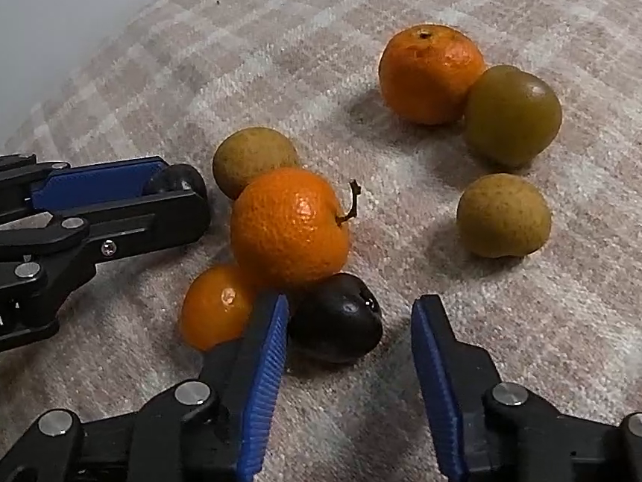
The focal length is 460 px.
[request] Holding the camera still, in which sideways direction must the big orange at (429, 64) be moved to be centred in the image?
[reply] left
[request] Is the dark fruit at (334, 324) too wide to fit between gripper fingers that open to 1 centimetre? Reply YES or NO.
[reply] YES
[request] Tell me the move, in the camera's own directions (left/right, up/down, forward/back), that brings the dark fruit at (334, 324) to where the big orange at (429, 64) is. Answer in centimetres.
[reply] right 3.1 centimetres; up 7.6 centimetres; forward 3.5 centimetres
